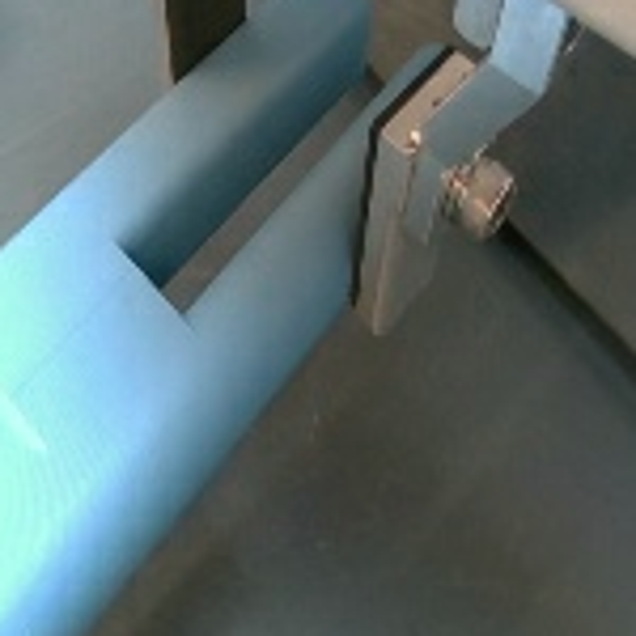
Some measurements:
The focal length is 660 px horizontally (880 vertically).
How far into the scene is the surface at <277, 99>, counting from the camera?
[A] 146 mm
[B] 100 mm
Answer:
A
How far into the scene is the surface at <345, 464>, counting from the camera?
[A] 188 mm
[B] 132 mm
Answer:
A
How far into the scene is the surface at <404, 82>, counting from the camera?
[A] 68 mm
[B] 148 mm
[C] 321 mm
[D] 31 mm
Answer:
B
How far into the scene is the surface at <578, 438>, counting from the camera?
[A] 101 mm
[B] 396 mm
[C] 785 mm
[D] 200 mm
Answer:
D
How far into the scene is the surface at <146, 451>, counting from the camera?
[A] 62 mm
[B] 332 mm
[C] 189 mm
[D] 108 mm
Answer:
D
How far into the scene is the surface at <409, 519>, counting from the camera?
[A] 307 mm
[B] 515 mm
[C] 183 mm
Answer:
C
